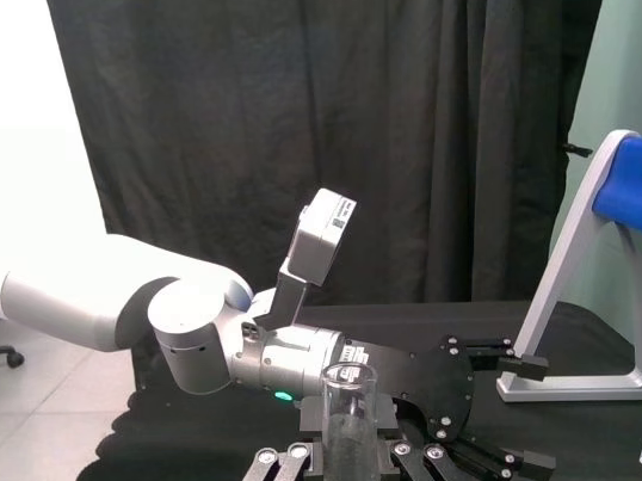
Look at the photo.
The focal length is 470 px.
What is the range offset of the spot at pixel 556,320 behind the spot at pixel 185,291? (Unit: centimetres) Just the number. 28.2
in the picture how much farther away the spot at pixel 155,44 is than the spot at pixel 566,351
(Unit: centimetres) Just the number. 61.2
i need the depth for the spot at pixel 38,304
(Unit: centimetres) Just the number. 38.5
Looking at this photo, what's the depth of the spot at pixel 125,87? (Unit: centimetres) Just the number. 124.4
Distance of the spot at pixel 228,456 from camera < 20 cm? no
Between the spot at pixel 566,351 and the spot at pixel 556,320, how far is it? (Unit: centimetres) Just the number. 8.6
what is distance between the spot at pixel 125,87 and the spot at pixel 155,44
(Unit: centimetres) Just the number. 14.5
